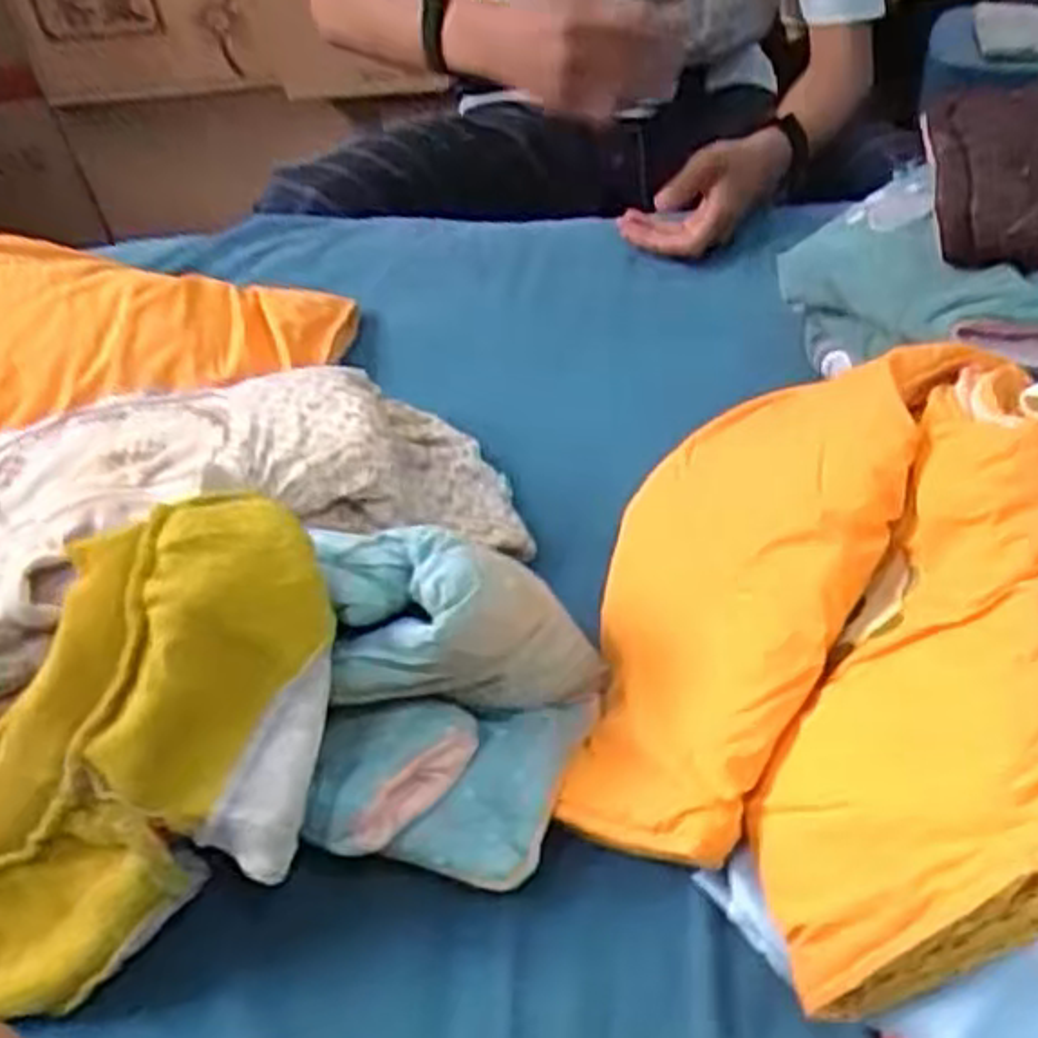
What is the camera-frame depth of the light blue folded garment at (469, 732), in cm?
53.5
